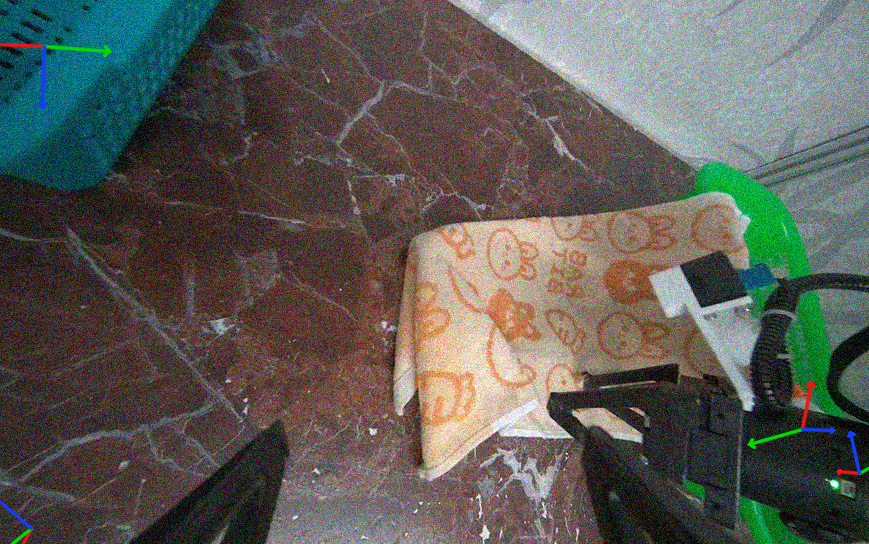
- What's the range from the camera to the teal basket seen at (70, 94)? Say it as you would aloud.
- four inches
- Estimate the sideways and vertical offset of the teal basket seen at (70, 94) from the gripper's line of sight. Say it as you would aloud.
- five inches to the left and four inches up
